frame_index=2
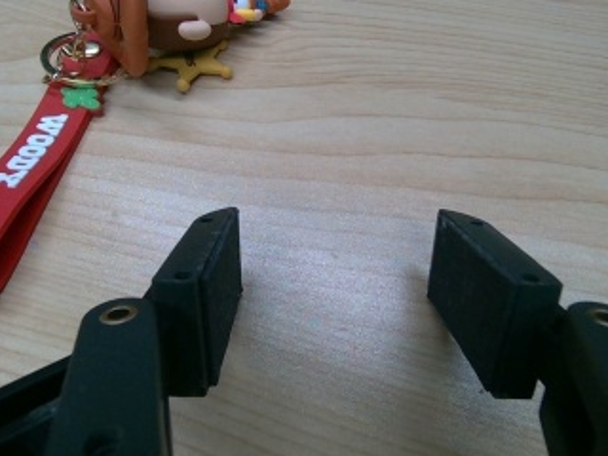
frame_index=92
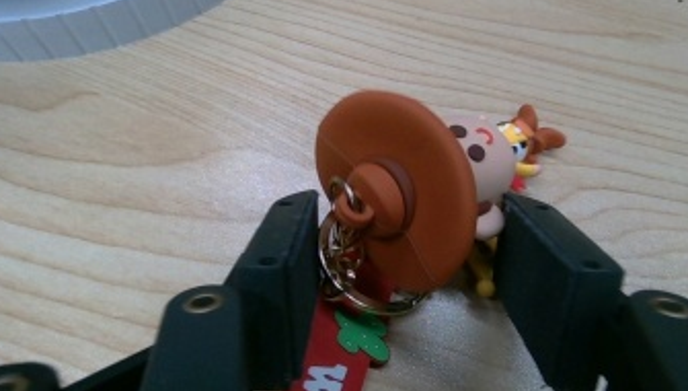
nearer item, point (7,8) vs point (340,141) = Point (340,141)
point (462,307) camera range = 4 inches
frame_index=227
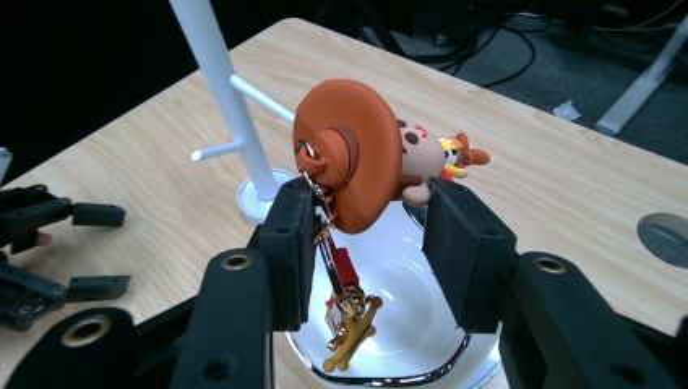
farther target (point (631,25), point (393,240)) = Point (631,25)
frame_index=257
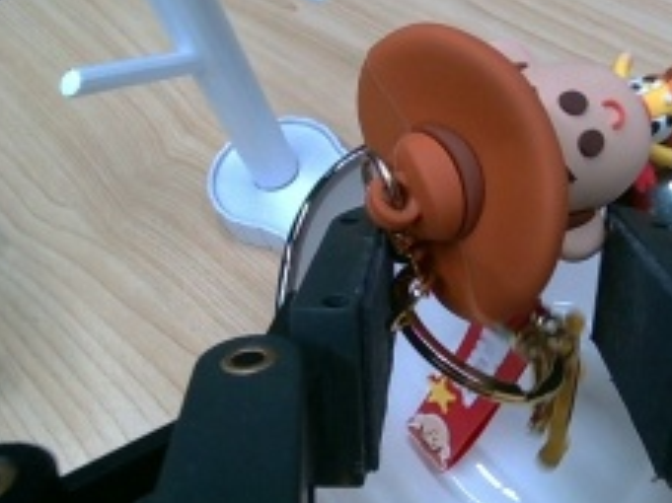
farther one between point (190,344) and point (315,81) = Point (315,81)
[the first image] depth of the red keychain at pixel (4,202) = 4 inches
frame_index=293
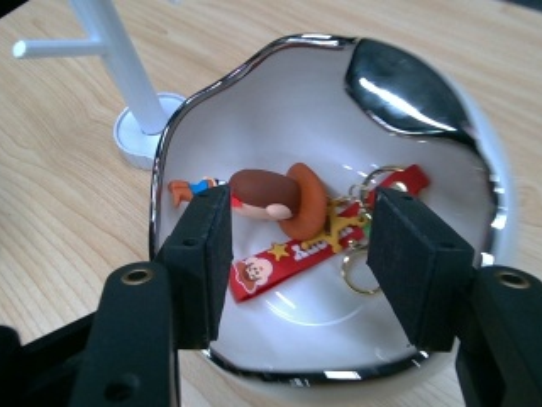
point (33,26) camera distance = 14 inches
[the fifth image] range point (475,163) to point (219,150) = 4 inches
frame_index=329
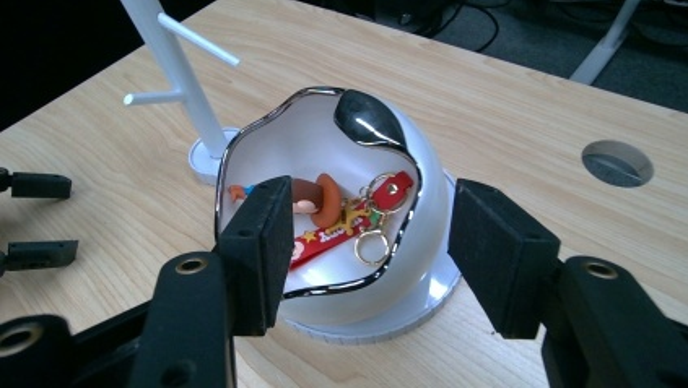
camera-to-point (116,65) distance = 18 inches
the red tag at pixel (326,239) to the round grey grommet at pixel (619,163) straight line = 10 inches
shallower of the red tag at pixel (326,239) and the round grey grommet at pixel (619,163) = The red tag
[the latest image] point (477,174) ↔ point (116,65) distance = 18 inches
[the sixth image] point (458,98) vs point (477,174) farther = Point (458,98)
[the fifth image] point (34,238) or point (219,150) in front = Point (219,150)
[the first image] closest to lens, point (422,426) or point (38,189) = Point (422,426)
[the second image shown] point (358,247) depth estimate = 3 inches
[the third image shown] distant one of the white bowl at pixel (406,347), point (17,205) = Point (17,205)
